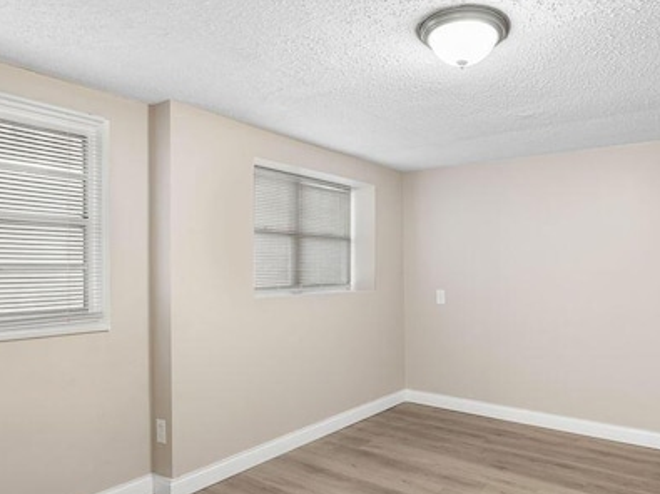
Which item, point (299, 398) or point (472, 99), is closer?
point (472, 99)

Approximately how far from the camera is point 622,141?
355 cm

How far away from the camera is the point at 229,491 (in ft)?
10.1

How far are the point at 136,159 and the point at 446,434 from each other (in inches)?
119

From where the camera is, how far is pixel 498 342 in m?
4.28

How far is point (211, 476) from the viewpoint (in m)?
3.18

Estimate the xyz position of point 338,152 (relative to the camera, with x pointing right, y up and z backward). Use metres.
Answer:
(0.09, 0.78, -4.26)

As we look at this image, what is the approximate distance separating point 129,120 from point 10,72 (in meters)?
0.59

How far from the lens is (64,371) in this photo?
2773 millimetres

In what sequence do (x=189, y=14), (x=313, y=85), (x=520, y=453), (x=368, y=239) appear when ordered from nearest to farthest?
(x=189, y=14) < (x=313, y=85) < (x=520, y=453) < (x=368, y=239)

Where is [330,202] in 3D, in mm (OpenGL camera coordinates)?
(23, 385, -4500)

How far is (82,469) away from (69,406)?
36 cm

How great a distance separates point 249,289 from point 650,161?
3120 mm

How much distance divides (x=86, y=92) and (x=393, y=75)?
5.46 feet

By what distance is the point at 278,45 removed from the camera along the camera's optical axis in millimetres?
2302

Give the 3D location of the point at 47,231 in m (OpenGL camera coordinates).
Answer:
(-1.43, 0.07, -2.79)

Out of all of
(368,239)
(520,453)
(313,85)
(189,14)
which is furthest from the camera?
(368,239)

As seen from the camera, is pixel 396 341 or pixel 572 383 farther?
pixel 396 341

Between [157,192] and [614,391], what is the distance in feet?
11.8

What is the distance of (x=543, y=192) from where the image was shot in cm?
409

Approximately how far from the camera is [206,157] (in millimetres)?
3285

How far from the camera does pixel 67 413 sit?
277 centimetres

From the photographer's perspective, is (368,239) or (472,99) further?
(368,239)
